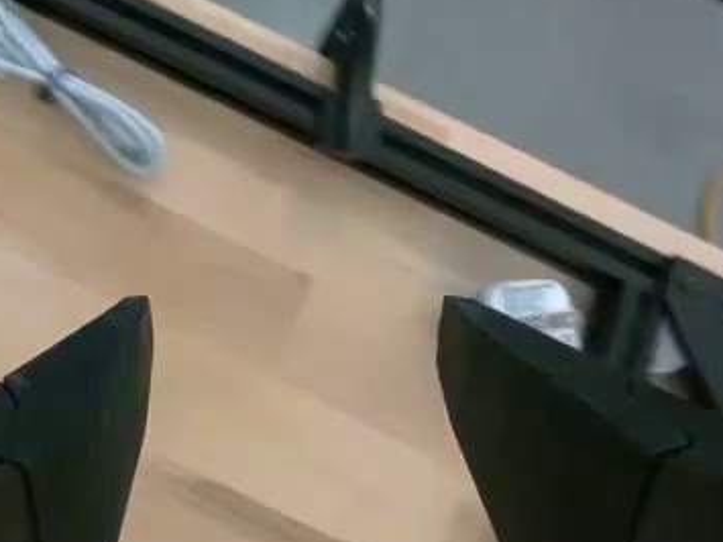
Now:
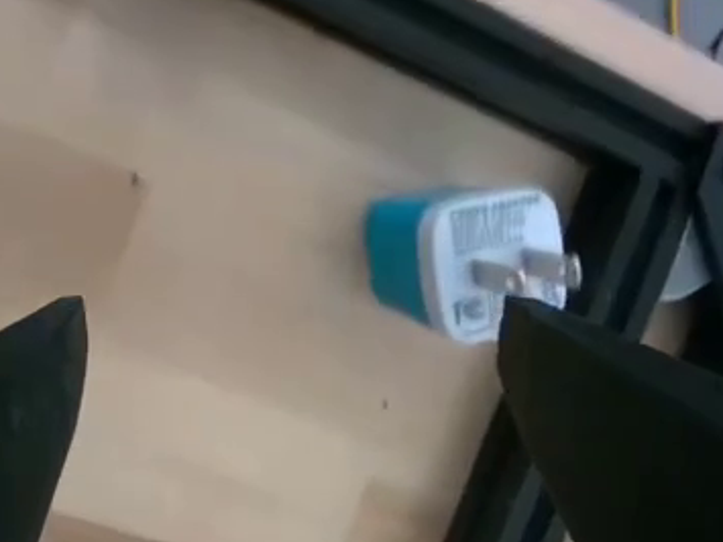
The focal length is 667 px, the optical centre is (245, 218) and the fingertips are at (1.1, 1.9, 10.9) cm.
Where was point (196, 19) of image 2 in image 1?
[346, 187]
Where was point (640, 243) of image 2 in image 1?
[632, 330]
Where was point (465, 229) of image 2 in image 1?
[510, 299]
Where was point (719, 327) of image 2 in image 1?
[701, 393]
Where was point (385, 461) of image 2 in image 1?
[454, 479]
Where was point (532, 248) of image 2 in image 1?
[549, 312]
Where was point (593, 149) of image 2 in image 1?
[595, 272]
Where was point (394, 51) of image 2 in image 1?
[462, 206]
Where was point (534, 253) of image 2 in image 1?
[550, 315]
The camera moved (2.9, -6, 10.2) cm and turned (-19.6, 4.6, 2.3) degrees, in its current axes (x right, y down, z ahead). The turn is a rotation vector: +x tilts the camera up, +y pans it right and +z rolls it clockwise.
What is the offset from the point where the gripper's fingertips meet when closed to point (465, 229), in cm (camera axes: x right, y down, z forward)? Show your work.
Same point in image 1: (510, 299)
Lens distortion: small
Without the rotation = (510, 299) rotated by (19.6, -4.6, -2.3) degrees = (452, 59)
Parallax in y = 59 - 229 = -170 px
Pixels from centre = 59 - 218 = -159 px
Depth = (focal length · move down - pixels from centre · move ahead) / parallax = (667 · (-6) - (-159) · 10.2) / (-170) = (-4002 - (-1621.8)) / (-170) = -2380.2 / (-170) = 14.0 cm
Right of the camera = (x - centre x) · depth / focal length = (465 - 245) · 14.0 / 667 = 4.6 cm
Down from the camera = (y - centre y) · depth / focal length = (229 - 218) · 14.0 / 667 = 0.2 cm
Offset = (right, down, depth) - fingertips = (4.6, 0.2, 14.0) - (1.1, 1.9, 10.9) = (3.5, -1.7, 3.1) cm
If I closed now, would that point be between the fingertips? no
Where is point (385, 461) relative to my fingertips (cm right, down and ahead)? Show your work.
Same point in image 1: (454, 479)
Lens distortion: small
Without the rotation = (454, 479) rotated by (19.6, -4.6, -2.3) degrees = (389, 229)
Parallax in y = 229 - 461 = -232 px
Pixels from centre = 229 - 218 = 11 px
Depth = (focal length · move down - pixels from centre · move ahead) / parallax = (667 · (-6) - 11 · 10.2) / (-232) = (-4002 - 112.2) / (-232) = -4114.2 / (-232) = 17.7 cm
Right of the camera = (x - centre x) · depth / focal length = (385 - 245) · 17.7 / 667 = 3.7 cm
Down from the camera = (y - centre y) · depth / focal length = (461 - 218) · 17.7 / 667 = 6.4 cm
Offset = (right, down, depth) - fingertips = (3.7, 6.4, 17.7) - (1.1, 1.9, 10.9) = (2.6, 4.5, 6.8) cm
If I closed now, would that point be between the fingertips? no
